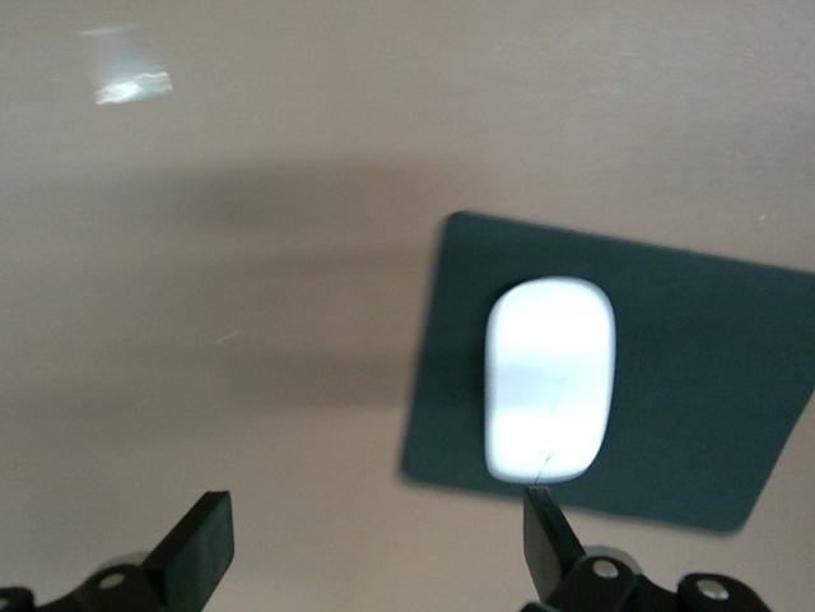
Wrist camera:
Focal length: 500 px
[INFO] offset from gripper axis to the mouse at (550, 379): right by 0.08 m, up by 0.02 m
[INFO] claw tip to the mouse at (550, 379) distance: 0.12 m
